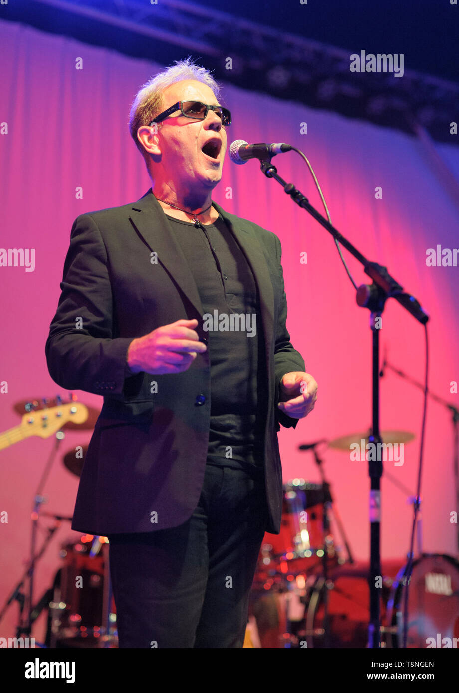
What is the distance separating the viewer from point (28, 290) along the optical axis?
4504 mm

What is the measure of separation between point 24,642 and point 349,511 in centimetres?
264

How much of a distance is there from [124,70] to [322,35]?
5.09 feet

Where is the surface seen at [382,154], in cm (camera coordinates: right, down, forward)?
(129, -162, 550)

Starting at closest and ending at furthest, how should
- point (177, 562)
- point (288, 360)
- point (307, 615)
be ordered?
point (177, 562) → point (288, 360) → point (307, 615)

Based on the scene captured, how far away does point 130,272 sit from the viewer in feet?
5.50

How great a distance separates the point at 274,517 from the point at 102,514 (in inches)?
17.0

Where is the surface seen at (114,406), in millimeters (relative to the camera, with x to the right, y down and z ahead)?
(-284, 148, 1604)

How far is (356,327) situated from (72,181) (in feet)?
8.11

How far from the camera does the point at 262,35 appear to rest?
4.98m

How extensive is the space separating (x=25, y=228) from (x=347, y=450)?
2.84 meters

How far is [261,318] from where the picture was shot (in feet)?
5.84

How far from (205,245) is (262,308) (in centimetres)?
26

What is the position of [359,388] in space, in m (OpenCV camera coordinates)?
(1.06, 0.34, 5.34)

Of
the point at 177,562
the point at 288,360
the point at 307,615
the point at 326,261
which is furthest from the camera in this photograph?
the point at 326,261

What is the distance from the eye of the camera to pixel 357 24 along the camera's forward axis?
494 centimetres

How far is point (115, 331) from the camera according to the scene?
1.71m

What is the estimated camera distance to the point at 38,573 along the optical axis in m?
4.60

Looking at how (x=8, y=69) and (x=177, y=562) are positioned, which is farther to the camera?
(x=8, y=69)

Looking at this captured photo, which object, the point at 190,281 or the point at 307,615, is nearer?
the point at 190,281

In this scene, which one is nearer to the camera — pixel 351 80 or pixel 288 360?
pixel 288 360

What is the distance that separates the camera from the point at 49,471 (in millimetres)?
4523

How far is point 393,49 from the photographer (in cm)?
497
